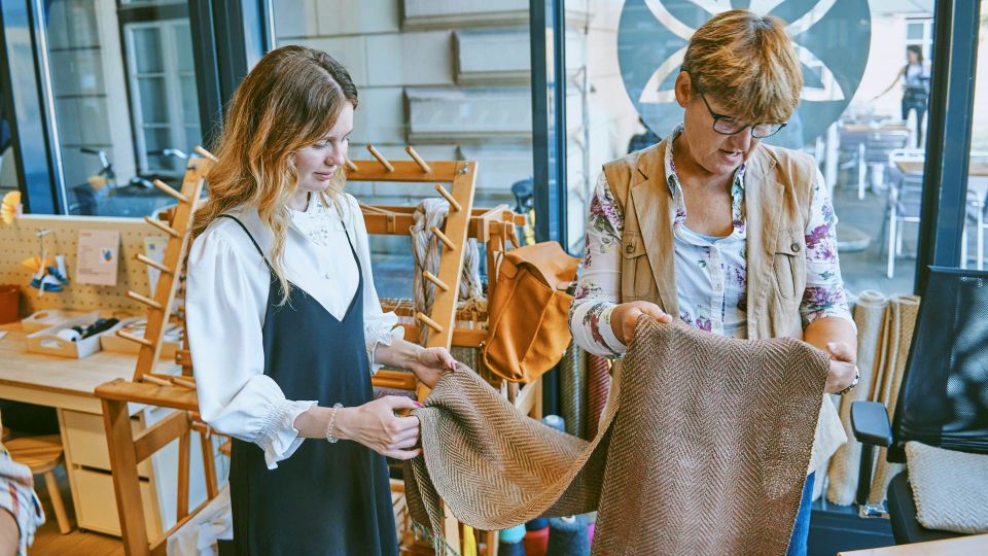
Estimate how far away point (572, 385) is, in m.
2.71
